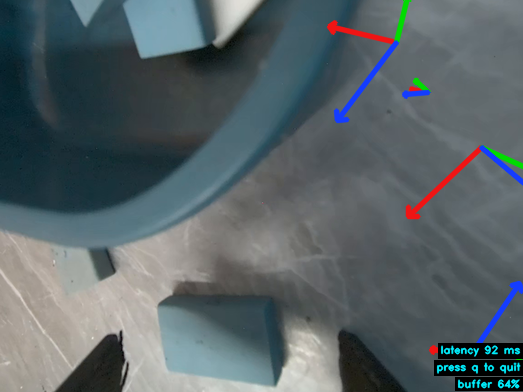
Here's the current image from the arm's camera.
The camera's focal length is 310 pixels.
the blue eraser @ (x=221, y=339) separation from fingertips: 0.012m
